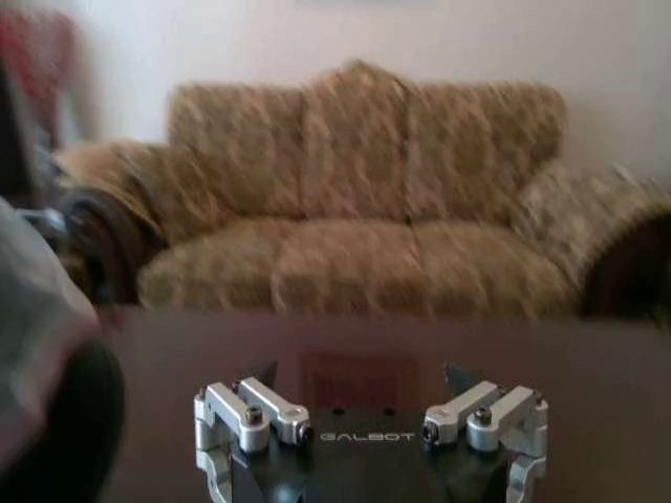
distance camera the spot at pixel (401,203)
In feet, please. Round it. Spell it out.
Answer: six feet
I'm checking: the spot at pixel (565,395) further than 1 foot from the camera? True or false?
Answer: true
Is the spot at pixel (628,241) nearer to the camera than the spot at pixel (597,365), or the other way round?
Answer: the spot at pixel (597,365)
